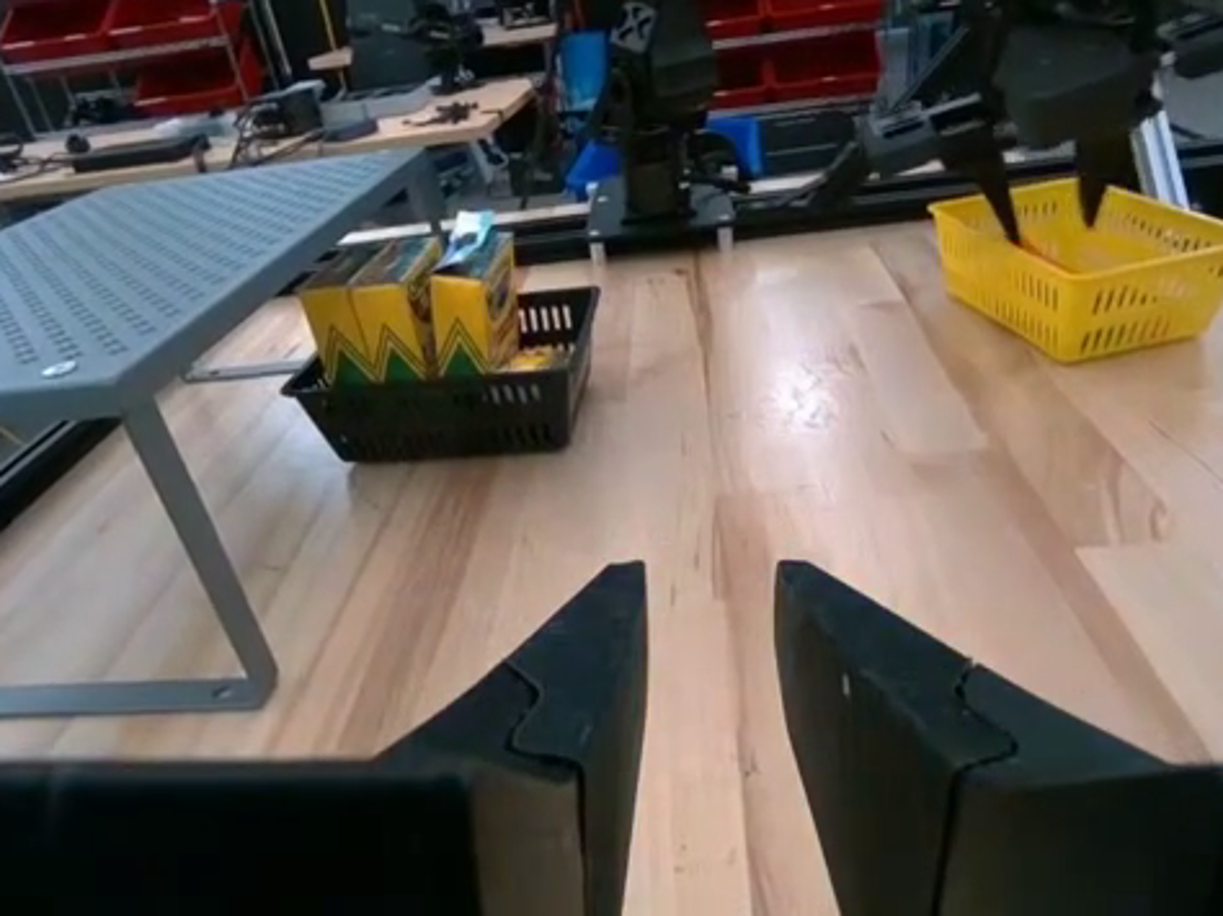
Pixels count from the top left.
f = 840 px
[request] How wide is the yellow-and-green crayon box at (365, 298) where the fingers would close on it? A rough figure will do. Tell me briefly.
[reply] 6 cm wide.
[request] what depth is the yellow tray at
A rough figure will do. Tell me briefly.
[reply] It's about 43 cm away.
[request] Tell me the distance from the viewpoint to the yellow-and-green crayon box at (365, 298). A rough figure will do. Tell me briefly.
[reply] About 41 cm.
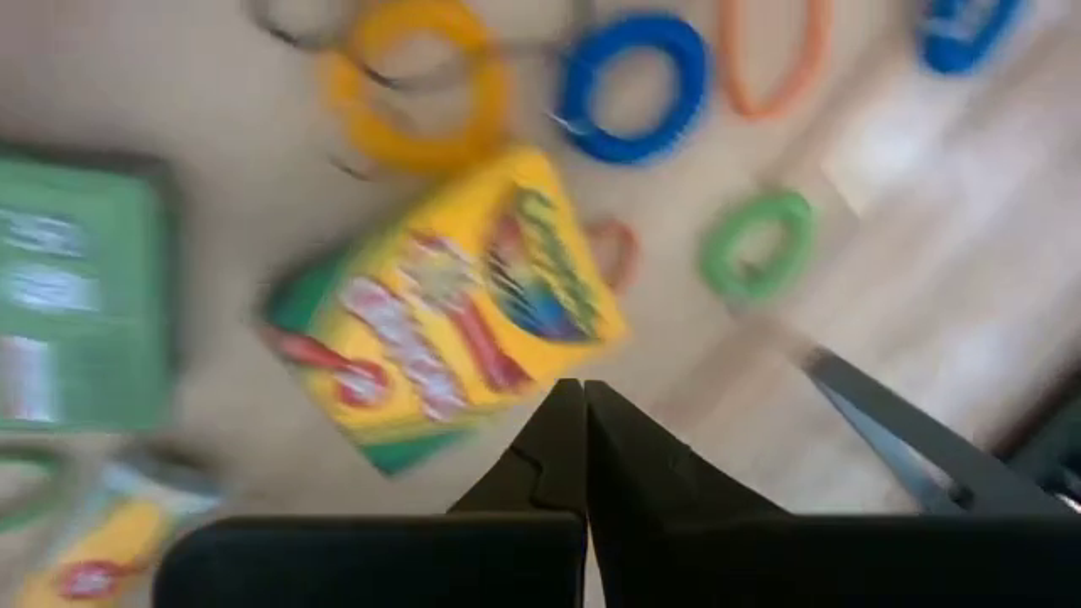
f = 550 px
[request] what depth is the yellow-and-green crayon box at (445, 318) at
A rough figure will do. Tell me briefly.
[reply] It's about 17 cm away.
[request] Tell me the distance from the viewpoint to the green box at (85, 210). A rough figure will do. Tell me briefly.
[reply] About 13 cm.
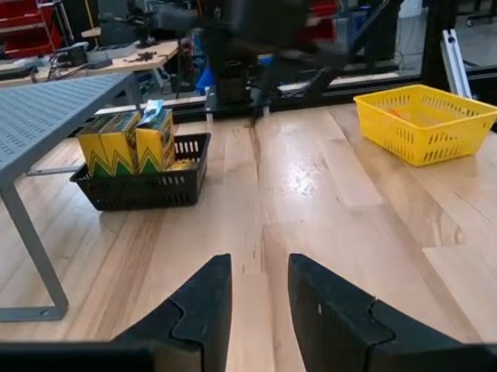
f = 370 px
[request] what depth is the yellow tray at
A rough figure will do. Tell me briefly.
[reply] It's about 46 cm away.
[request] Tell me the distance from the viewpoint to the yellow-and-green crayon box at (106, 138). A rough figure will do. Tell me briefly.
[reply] About 41 cm.
